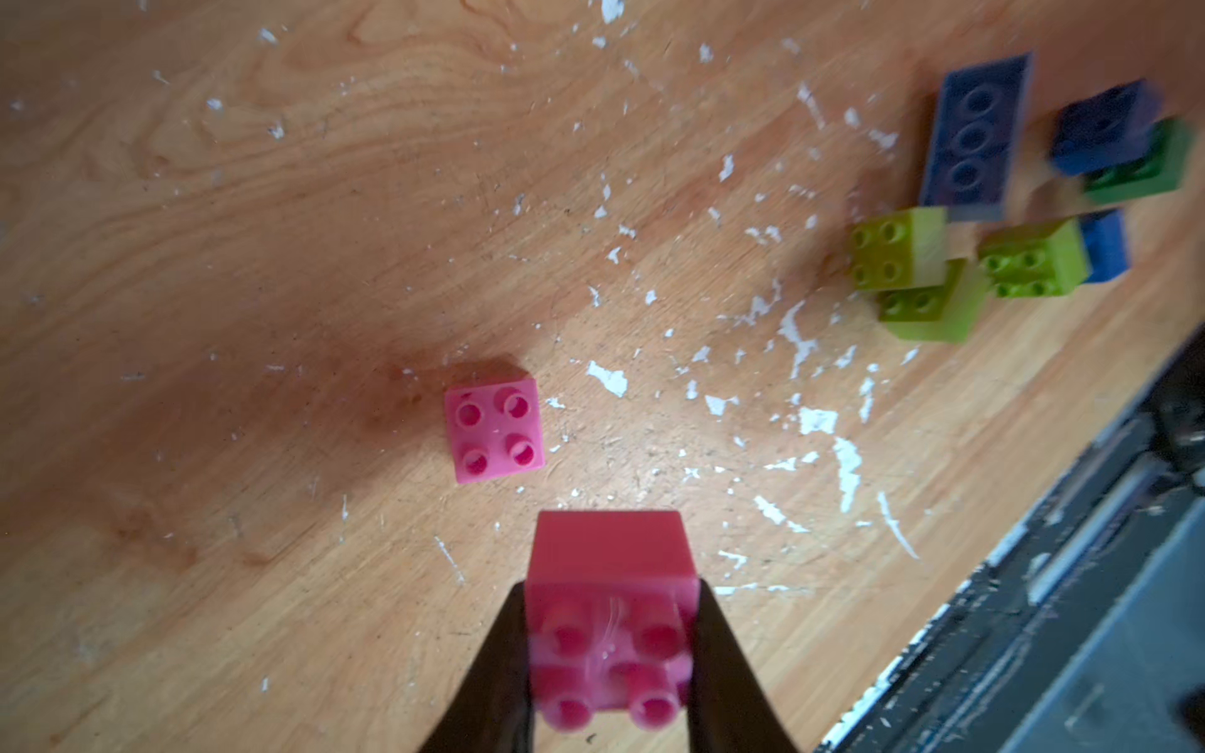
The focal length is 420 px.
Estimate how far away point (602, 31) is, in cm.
16.6
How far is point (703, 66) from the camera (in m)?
0.179
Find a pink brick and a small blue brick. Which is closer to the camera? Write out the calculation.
Pink brick: at (496, 437), depth ≈ 15.1 cm
Small blue brick: at (981, 105), depth ≈ 19.7 cm
Depths: 15.1 < 19.7
Closer to the camera: pink brick
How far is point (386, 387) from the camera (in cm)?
15.6
